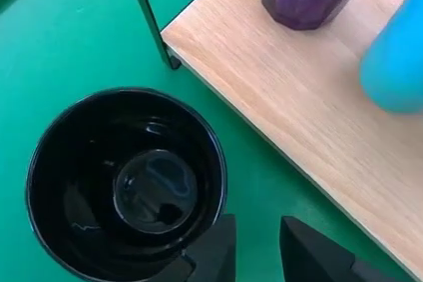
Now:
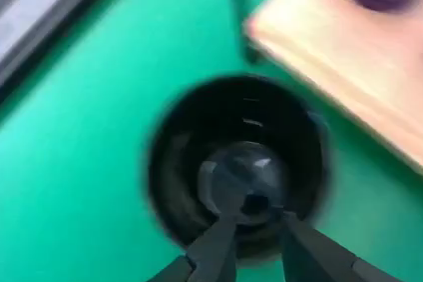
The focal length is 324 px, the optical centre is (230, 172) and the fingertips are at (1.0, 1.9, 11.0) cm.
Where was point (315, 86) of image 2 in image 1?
[230, 102]
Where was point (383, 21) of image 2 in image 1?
[298, 41]
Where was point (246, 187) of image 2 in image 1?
[161, 196]
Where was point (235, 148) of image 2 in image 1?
[149, 156]
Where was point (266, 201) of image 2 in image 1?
[179, 211]
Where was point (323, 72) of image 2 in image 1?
[240, 89]
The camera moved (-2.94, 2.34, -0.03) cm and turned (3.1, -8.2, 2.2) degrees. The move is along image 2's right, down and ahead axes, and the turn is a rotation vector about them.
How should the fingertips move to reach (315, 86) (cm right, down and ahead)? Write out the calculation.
In image 1: (230, 102)
Lens distortion: small
With the camera's turn undone = (230, 102) rotated by (-3.1, 8.2, -2.2) degrees = (274, 119)
Shift in x = 274 − 315 = -41 px
Pixels from centre = 274 − 230 = 44 px
Depth = (focal length × move right − pixels from centre × move ahead) / shift = (324 × (-2.94) − 44 × (-0.03)) / (-41) = (-952.56 − (-1.32)) / (-41) = -951.24 / (-41) = 23.2 cm
Right of the camera = (x − centre x) × depth / focal length = (315 − 230) × 23.2 / 324 = 6.1 cm
Down from the camera = (y − centre y) × depth / focal length = (86 − 172) × 23.2 / 324 = -6.2 cm
Offset = (right, down, depth) − fingertips = (6.1, -6.2, 23.2) − (1.0, 1.9, 11.0) = (5.1, -8.1, 12.2) cm
If I closed now, would that point be between the fingertips? no
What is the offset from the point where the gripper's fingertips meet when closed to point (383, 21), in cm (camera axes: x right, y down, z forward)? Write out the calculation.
In image 1: (298, 41)
Lens distortion: small
With the camera's turn undone = (298, 41) rotated by (-3.1, 8.2, -2.2) degrees = (341, 53)
Shift in x = 341 − 383 = -42 px
Pixels from centre = 341 − 230 = 111 px
Depth = (focal length × move right − pixels from centre × move ahead) / shift = (324 × (-2.94) − 111 × (-0.03)) / (-42) = (-952.56 − (-3.33)) / (-42) = -949.23 / (-42) = 22.6 cm
Right of the camera = (x − centre x) × depth / focal length = (383 − 230) × 22.6 / 324 = 10.7 cm
Down from the camera = (y − centre y) × depth / focal length = (21 − 172) × 22.6 / 324 = -10.5 cm
Offset = (right, down, depth) − fingertips = (10.7, -10.5, 22.6) − (1.0, 1.9, 11.0) = (9.7, -12.4, 11.6) cm
If I closed now, would that point be between the fingertips? no
